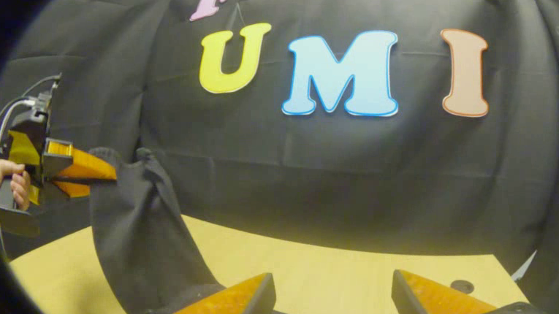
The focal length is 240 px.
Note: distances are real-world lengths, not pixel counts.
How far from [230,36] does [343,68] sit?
1.781 ft

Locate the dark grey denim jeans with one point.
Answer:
(150,244)

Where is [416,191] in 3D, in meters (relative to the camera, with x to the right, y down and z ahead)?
(0.405, 0.118, 0.608)

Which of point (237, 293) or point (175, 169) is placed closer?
point (237, 293)

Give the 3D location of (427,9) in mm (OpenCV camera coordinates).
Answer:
(468, -613, 544)

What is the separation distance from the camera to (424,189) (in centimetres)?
59.6

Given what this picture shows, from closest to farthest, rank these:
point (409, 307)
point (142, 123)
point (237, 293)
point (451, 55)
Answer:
point (409, 307), point (237, 293), point (451, 55), point (142, 123)

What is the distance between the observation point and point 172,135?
3.230ft

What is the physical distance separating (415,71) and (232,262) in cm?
78.3

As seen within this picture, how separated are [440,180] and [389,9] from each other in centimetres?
69.3

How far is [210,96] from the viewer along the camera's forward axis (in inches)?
35.59

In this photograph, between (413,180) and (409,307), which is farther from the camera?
(413,180)

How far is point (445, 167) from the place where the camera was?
1.838ft

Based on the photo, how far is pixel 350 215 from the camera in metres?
0.69

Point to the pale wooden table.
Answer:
[318,265]

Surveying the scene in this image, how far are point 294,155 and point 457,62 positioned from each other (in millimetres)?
639

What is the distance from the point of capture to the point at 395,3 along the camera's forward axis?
59.3 cm

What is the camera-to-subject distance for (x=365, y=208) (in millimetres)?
676

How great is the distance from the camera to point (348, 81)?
674 mm
